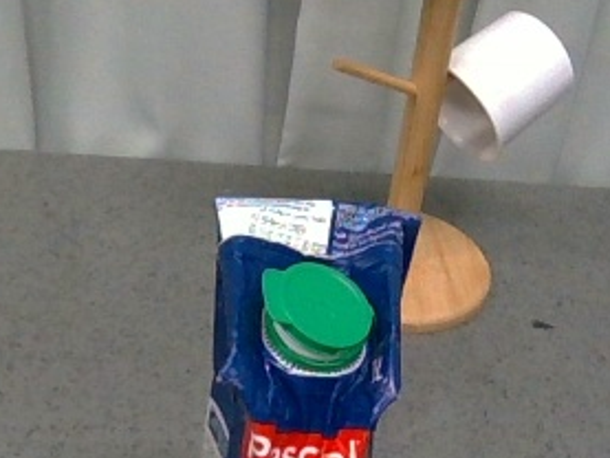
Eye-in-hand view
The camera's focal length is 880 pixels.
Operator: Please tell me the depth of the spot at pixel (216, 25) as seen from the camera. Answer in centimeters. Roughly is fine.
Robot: 65 cm
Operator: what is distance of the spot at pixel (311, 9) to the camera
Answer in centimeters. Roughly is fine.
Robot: 63 cm
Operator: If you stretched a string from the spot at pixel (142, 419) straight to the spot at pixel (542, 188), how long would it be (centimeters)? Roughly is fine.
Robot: 41 cm
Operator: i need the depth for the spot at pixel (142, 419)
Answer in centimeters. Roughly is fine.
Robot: 47 cm
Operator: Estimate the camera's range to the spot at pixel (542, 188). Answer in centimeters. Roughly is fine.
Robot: 73 cm
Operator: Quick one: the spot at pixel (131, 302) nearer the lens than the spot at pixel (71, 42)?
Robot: yes
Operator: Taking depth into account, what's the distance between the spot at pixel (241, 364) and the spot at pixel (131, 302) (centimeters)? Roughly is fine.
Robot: 32 cm
